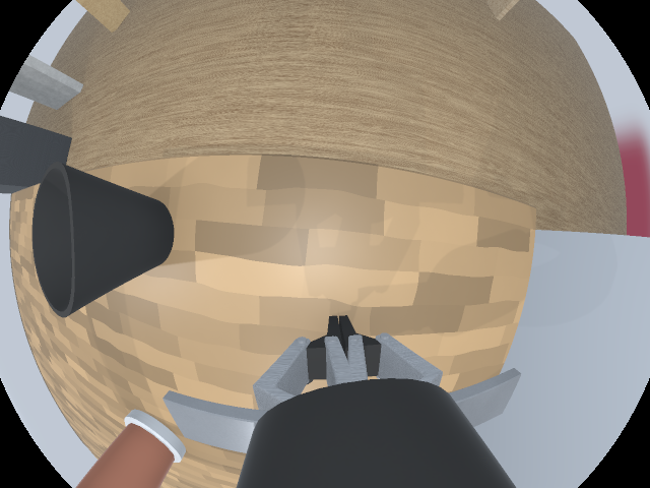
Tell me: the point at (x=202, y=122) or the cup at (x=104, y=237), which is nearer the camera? the cup at (x=104, y=237)
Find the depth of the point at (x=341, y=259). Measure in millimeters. 135 millimeters
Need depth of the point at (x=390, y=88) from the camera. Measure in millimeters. 698 millimeters
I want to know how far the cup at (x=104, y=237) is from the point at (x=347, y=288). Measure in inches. 5.4 inches
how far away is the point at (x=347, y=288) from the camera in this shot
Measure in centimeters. 13.6 centimeters
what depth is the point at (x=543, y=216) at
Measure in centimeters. 76.4 centimeters
